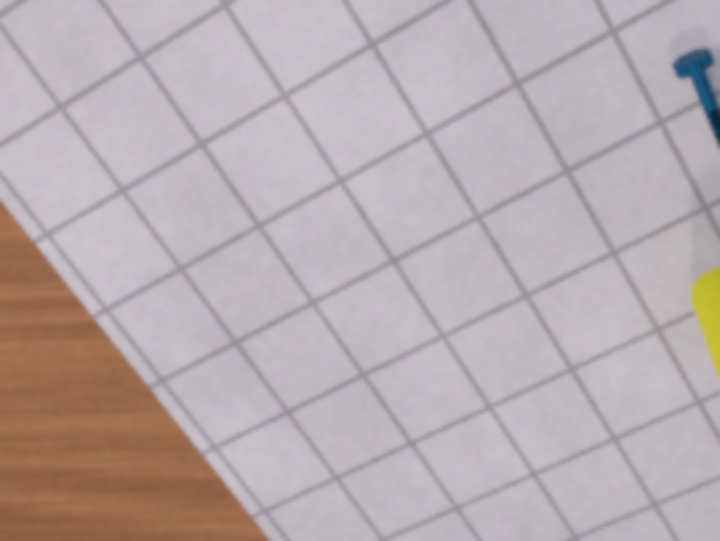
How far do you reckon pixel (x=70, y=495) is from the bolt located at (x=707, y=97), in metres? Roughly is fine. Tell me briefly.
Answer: approx 0.28 m
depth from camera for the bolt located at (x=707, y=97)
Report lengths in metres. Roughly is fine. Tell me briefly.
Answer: Close to 0.30 m.
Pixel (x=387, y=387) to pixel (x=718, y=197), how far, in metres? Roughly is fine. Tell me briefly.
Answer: 0.14 m
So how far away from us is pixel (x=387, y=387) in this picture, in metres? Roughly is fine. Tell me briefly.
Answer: Looks like 0.37 m.
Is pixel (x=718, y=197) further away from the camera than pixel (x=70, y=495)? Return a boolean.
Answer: false
